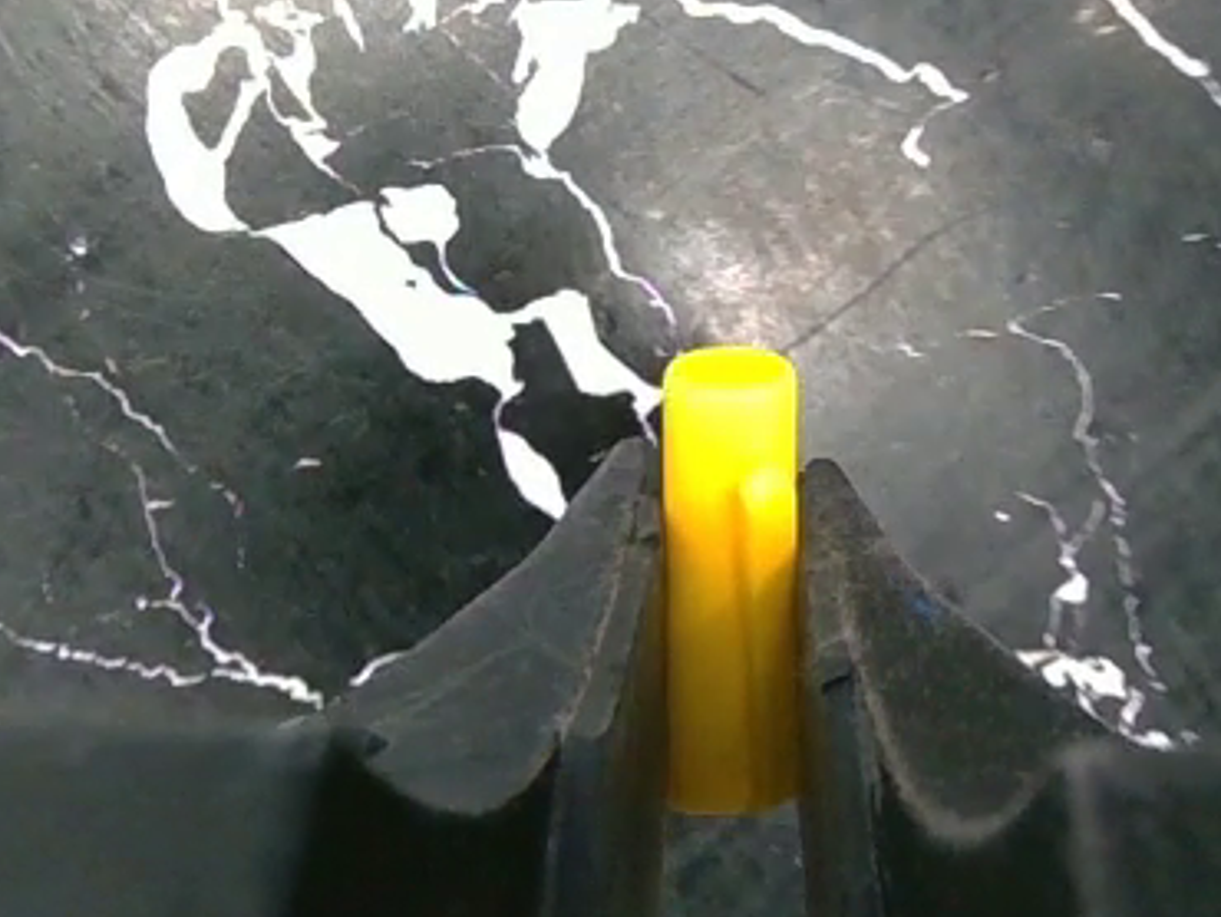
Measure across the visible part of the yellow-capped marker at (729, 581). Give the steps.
Physical size ≈ 3.8 cm
Endpoints: (729, 347), (729, 813)
Apparent size = 813 - 347 = 466 px
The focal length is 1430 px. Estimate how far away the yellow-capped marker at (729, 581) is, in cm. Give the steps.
Depth = focal length * physical size / apparent size = 1430 * 3.8 / 466 = 11.7 cm
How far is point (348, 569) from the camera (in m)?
0.163
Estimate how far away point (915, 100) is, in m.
0.169
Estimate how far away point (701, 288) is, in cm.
16.7
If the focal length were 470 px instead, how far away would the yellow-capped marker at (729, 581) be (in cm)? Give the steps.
Depth = focal length * physical size / apparent size = 470 * 3.8 / 466 = 3.8 cm
